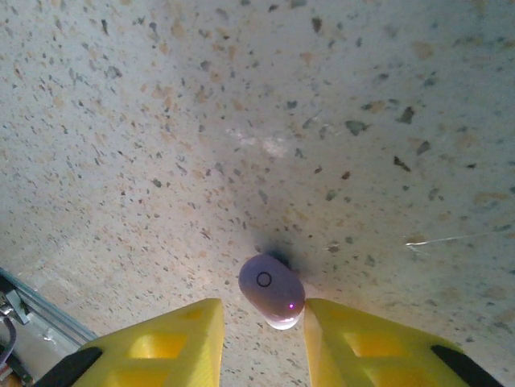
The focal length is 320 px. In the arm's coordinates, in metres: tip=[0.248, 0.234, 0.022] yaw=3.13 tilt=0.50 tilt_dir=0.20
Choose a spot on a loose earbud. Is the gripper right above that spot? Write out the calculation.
Loose earbud: pixel (272, 289)
Going straight down, the gripper lands at: (264, 311)
Error right in the image ≈ 0.001 m
Error up in the image ≈ 0.008 m
Image right, in the arm's axes = (cos(yaw), sin(yaw)) = (cos(3.13), sin(3.13)) = (-1.000, 0.012)
Image up, in the arm's axes = (-sin(yaw), cos(yaw)) = (-0.012, -1.000)
Move = error right × image right + error up × image up = 0.001 × (-1.000, 0.012) + 0.008 × (-0.012, -1.000) = (-0.001, -0.008) m
Target = tip + move = (0.248, 0.234) + (-0.001, -0.008) = (0.247, 0.226) m
Distance to move = √((-0.001)² + (-0.008)²) = 0.008 m
Lined up (within 0.02 m)? 0.008 < 0.02, so yes
